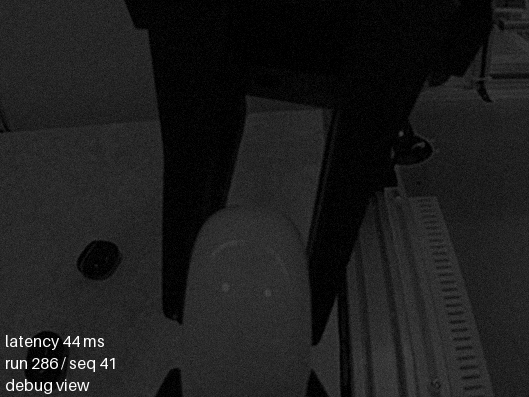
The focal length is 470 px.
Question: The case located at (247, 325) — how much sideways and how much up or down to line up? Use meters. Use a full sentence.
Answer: For the TCP to aim directly at the case located at (247, 325), the required in-plane correction is 0.001 m to the right and 0.035 m up.

